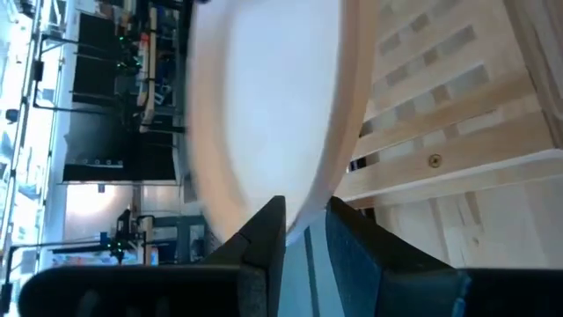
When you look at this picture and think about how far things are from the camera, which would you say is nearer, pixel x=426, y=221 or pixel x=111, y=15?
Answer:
Pixel x=426, y=221.
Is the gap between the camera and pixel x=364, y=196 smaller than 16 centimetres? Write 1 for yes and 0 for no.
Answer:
0
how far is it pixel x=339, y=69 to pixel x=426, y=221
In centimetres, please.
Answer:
Approximately 32.4 centimetres.
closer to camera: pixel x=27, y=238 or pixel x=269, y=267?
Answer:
It looks like pixel x=269, y=267 is nearer.
